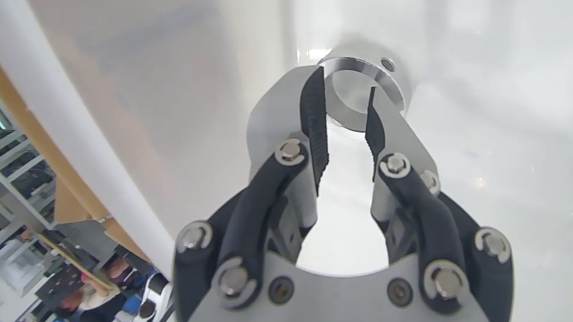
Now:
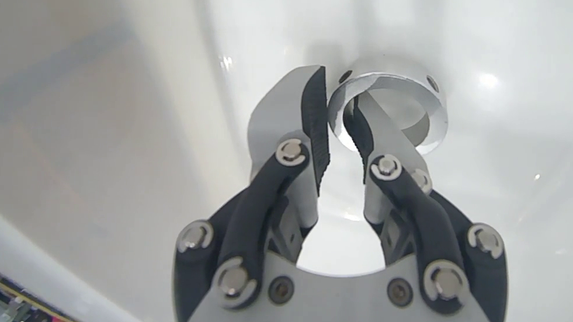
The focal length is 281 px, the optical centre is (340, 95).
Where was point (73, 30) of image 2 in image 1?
[175, 1]
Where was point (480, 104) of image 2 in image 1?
[539, 109]
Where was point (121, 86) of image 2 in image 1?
[203, 56]
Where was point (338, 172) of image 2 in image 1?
hidden
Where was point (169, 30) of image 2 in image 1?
[250, 11]
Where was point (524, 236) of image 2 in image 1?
[565, 254]
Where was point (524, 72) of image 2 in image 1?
out of view
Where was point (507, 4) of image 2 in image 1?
out of view
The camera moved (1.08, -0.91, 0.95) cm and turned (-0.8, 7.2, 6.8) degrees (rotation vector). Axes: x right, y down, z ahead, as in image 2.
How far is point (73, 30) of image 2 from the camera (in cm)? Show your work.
In image 1: (175, 1)
Lens distortion: too large to triangulate
Depth by eye ~ 10.8 cm
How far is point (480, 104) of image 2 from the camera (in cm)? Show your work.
In image 1: (539, 109)
Lens distortion: small
With the camera's turn undone = (539, 109) rotated by (0.8, -7.2, -6.8) degrees = (490, 84)
Disparity in y = 84 - 104 = -20 px
Pixels from centre = 84 - 95 = -11 px
Depth = (focal length * move down - pixels from centre * move ahead) / disparity = (281 * (-0.91) - (-11) * 0.95) / (-20) = (-255.71 - (-10.45)) / (-20) = -245.26 / (-20) = 12.3 cm
